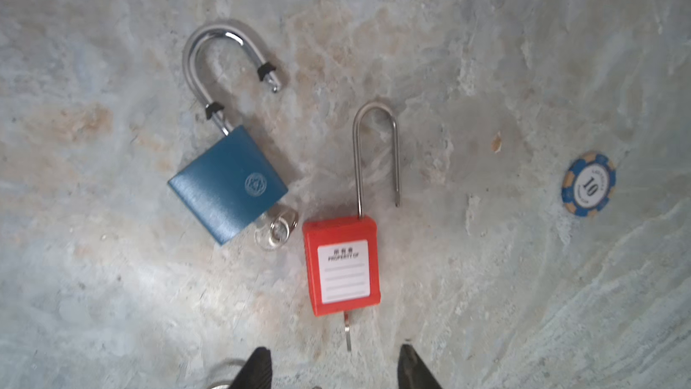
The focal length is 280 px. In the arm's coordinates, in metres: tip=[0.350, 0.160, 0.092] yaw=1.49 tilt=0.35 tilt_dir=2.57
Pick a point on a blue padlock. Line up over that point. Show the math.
Blue padlock: pixel (228, 186)
Spot straight below the gripper: (302, 274)
Error right in the picture ≈ -0.036 m
Error up in the picture ≈ 0.050 m
Picture right, in the arm's axes = (cos(yaw), sin(yaw)) = (cos(1.49), sin(1.49)) = (0.081, 0.997)
Picture up, in the arm's axes = (-sin(yaw), cos(yaw)) = (-0.997, 0.081)
Move = error right × picture right + error up × picture up = -0.036 × (0.081, 0.997) + 0.050 × (-0.997, 0.081) = (-0.053, -0.032) m
New position = tip + move = (0.350, 0.160) + (-0.053, -0.032) = (0.297, 0.128) m
Length of the move = √((-0.053)² + (-0.032)²) = 0.062 m
Lined up to begin with (within 0.02 m)? 0.062 ≥ 0.02, so no
